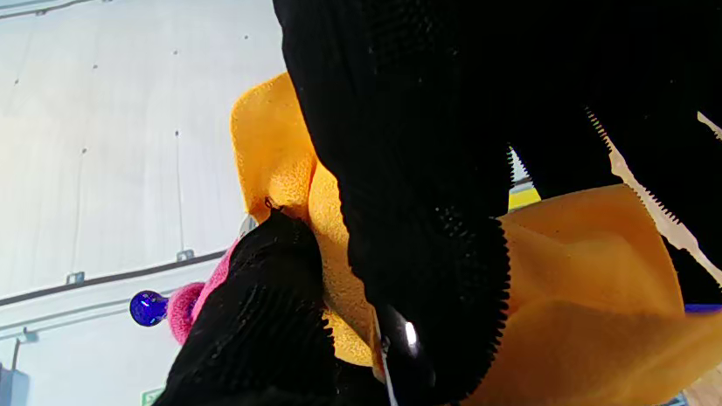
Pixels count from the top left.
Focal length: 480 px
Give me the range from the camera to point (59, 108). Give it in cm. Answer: About 62.9 cm.
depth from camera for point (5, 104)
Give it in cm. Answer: Around 64.4 cm.
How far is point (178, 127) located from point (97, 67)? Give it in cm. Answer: Just about 17.9 cm.
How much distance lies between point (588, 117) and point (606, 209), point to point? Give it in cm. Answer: It comes to 4.3 cm.
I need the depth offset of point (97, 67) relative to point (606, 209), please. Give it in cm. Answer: Looks like 57.9 cm.
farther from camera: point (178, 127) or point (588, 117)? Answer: Point (178, 127) is more distant.
